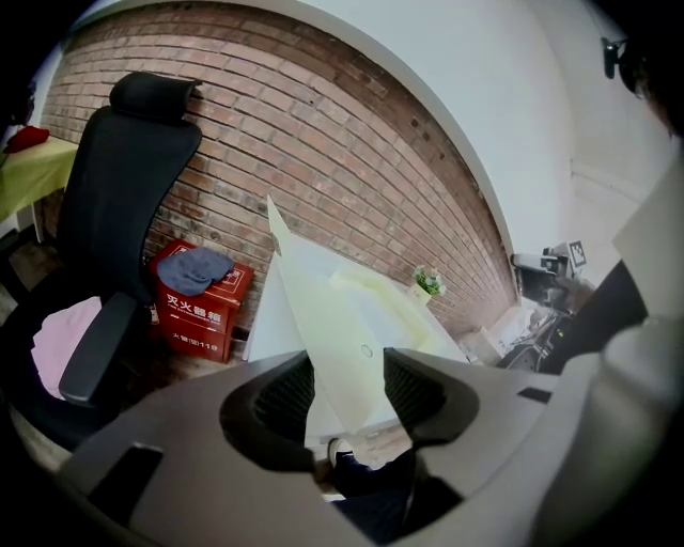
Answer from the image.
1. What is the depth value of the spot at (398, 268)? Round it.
86 centimetres
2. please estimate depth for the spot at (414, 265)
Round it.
87 centimetres
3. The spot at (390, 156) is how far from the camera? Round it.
53 centimetres
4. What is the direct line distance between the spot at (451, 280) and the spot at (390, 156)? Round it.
94 centimetres
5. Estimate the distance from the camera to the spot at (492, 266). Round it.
113 centimetres
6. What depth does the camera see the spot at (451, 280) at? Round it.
105 centimetres
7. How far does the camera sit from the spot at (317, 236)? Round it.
65 centimetres
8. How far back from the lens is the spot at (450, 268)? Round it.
98 centimetres
